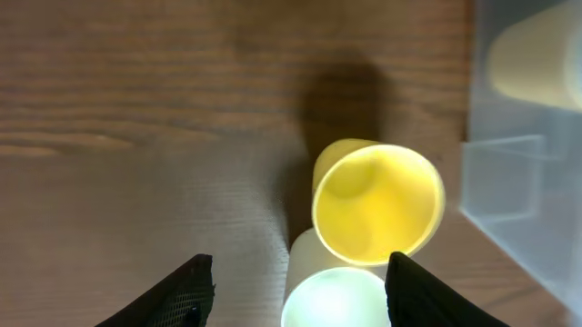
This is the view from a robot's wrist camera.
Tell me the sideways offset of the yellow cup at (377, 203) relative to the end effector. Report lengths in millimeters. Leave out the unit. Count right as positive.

67

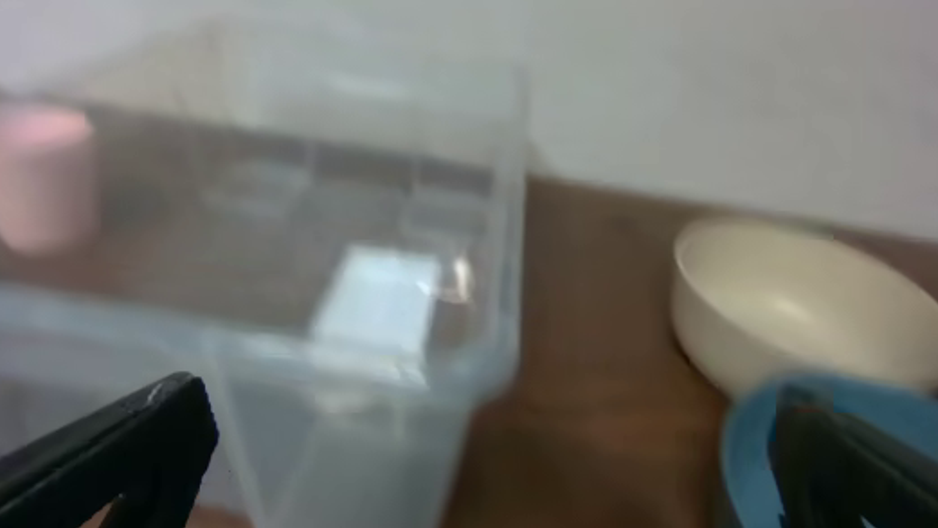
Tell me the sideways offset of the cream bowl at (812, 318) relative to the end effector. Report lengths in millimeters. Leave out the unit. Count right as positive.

246

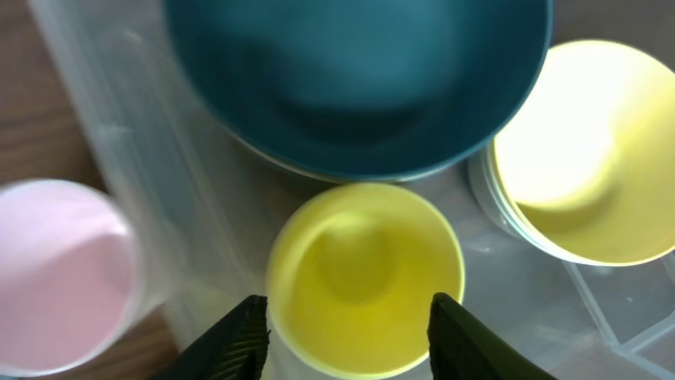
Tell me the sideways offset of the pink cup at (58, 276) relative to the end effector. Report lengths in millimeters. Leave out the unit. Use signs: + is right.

-144

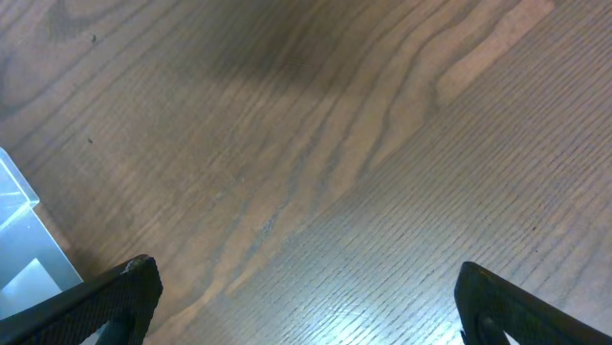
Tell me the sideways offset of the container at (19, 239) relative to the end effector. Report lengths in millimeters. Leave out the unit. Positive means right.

-257

